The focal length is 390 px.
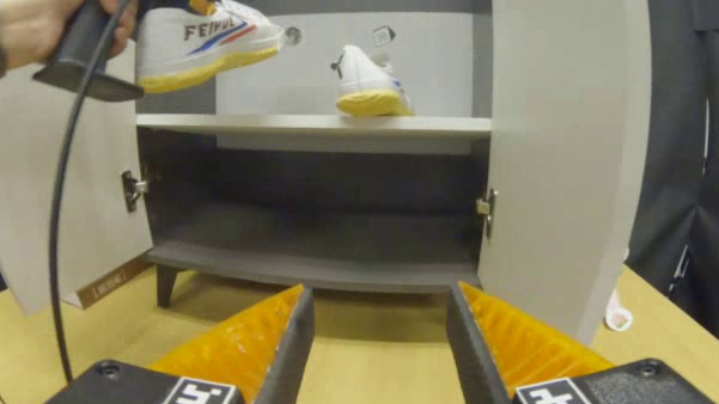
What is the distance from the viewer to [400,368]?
0.434 m

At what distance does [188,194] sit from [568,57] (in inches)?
23.41

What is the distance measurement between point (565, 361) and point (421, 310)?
0.486 metres

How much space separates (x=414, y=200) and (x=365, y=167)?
10.9cm

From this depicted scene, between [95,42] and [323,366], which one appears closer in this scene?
[95,42]

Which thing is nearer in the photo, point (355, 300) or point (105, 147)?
point (105, 147)

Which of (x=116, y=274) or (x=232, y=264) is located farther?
(x=116, y=274)

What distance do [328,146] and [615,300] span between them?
1.985ft

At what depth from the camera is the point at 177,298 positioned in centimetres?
55.8

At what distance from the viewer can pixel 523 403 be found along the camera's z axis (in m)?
0.070

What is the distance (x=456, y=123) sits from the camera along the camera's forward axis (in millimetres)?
385

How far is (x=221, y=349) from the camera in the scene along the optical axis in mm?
106

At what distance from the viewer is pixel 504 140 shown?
338mm

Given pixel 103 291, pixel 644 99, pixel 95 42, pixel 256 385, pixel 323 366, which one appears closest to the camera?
pixel 256 385

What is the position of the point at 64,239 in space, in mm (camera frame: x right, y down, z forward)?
(-329, 65, 333)

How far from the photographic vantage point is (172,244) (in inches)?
19.86

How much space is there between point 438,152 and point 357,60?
31.6 centimetres

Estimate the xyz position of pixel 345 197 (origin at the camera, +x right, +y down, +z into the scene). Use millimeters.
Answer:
(-26, -8, 693)

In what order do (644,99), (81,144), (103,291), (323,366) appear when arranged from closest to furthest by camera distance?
(644,99)
(81,144)
(323,366)
(103,291)

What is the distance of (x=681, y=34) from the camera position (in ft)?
2.204

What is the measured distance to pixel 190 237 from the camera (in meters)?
0.529

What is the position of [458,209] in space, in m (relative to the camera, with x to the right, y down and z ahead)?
(0.173, 0.018, 0.654)

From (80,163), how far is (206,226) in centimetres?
24.9
